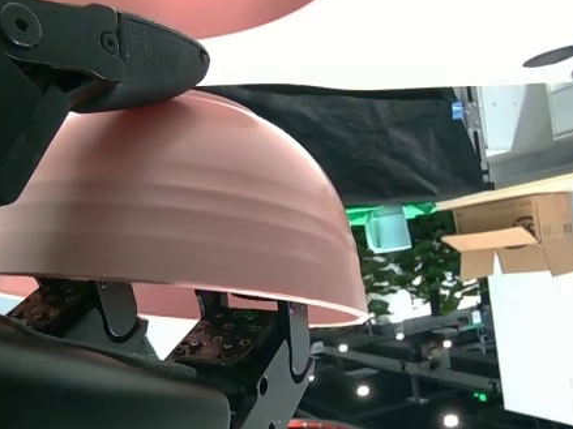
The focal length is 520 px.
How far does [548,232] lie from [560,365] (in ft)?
1.825

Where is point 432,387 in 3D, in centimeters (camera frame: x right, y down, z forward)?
(136.7, 163.3, 483.8)

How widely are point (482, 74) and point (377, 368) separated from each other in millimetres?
4847

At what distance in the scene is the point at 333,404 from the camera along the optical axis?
4.933 meters

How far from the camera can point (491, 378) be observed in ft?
14.620

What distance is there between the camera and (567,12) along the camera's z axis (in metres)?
0.488

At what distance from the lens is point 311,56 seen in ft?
1.674

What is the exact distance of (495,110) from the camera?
1894 millimetres

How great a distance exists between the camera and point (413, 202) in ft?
3.230

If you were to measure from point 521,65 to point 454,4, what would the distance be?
0.711 feet

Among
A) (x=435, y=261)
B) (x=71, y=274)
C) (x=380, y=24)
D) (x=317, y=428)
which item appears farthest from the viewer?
(x=317, y=428)

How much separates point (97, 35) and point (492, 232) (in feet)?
6.512

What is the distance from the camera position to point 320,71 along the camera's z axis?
1.811 feet

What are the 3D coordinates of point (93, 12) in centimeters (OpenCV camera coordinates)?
(-3.5, -3.7, 9.3)

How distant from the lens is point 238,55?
476 mm

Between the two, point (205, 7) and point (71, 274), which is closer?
point (71, 274)

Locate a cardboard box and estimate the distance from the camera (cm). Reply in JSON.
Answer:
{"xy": [518, 231], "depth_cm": 189.7}
